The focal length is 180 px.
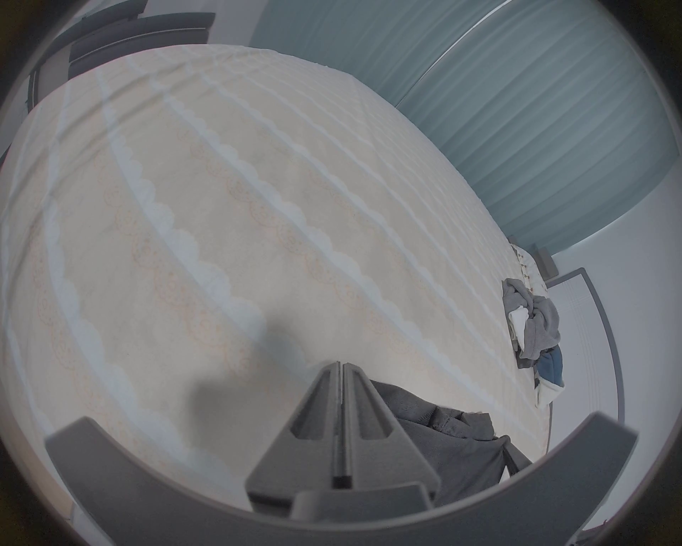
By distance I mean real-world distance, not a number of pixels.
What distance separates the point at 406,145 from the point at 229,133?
1.525 feet

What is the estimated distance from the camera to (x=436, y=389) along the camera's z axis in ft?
0.47

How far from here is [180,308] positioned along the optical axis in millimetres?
78

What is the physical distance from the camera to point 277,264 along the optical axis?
117 mm

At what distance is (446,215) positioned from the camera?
13.16 inches

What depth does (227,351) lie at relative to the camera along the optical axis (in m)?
0.08

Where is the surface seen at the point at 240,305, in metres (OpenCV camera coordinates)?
(-0.055, 0.018, 0.095)

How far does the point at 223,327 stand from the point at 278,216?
0.09 metres

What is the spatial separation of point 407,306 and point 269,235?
0.13 metres

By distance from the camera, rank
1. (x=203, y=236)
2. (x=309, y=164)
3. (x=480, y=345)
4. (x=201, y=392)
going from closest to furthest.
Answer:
(x=201, y=392) → (x=203, y=236) → (x=309, y=164) → (x=480, y=345)

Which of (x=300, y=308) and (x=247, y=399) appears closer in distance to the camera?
(x=247, y=399)

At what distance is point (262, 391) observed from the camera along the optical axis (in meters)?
0.08

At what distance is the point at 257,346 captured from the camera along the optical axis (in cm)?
9.2

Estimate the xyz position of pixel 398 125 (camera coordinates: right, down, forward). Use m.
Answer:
(0.214, -0.529, 0.536)

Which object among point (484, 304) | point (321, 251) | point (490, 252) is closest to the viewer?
point (321, 251)

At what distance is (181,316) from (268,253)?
64 millimetres

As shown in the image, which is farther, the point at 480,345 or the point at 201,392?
the point at 480,345

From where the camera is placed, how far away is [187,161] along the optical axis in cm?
10.6

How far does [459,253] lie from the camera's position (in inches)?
11.41

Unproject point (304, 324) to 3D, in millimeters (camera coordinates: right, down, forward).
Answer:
(-21, 31, 111)

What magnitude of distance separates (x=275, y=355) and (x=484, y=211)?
1.10 meters

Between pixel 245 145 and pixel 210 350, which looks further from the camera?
pixel 245 145

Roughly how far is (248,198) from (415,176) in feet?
1.08
